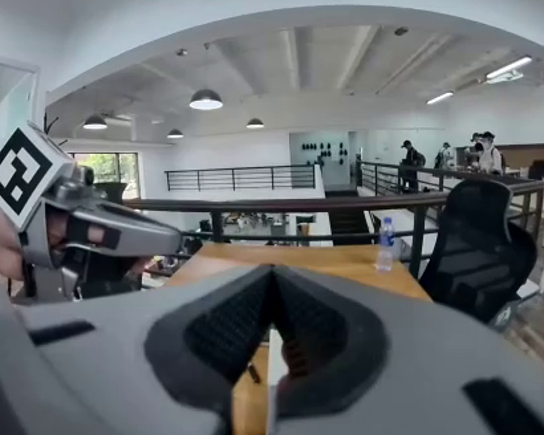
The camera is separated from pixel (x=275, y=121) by 5240 millimeters.
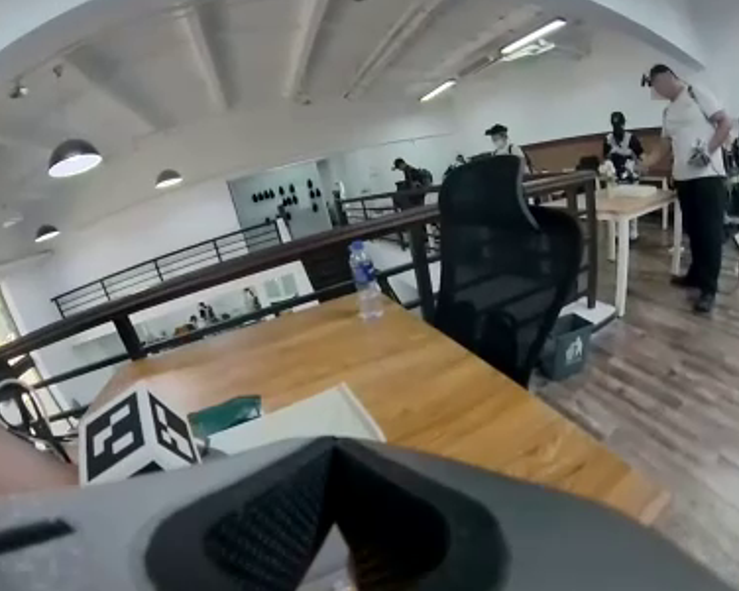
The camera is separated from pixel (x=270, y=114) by 4750 millimeters.
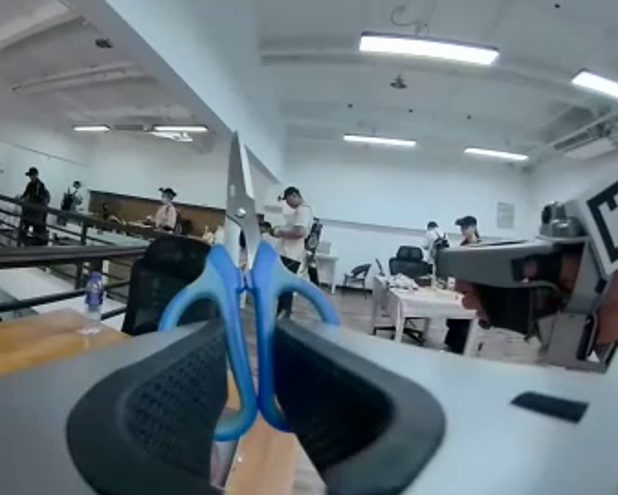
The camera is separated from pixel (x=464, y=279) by 253 millimeters.
